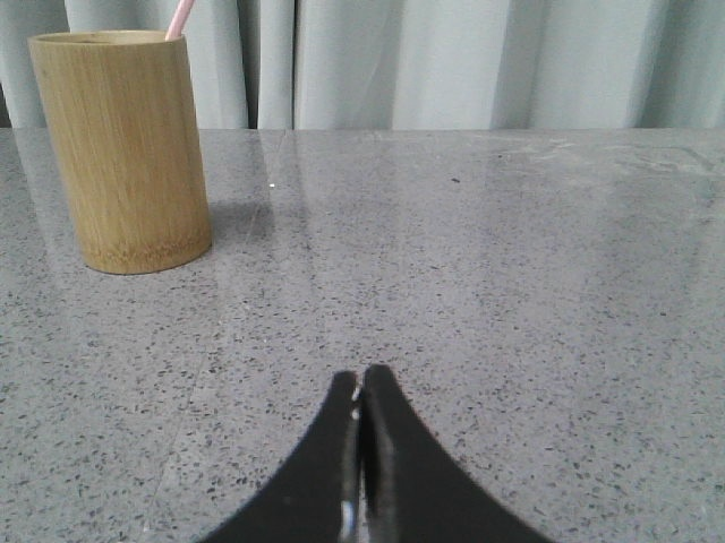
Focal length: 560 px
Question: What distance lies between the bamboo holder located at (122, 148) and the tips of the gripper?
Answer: 0.238 m.

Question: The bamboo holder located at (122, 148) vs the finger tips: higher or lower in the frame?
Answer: Higher.

